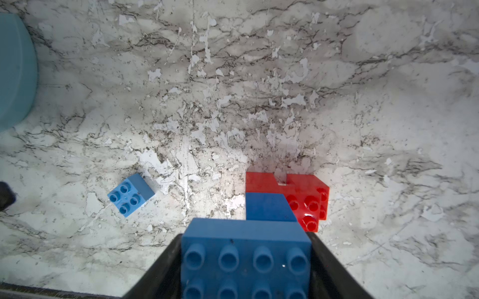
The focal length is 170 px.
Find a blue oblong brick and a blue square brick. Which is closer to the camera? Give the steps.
Blue oblong brick: at (245, 261), depth ≈ 6.9 cm
Blue square brick: at (267, 206), depth ≈ 11.1 cm
Compare the depths: 6.9 < 11.1
Closer: blue oblong brick
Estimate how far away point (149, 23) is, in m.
0.174
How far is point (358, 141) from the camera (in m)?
0.185
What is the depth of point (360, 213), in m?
0.196
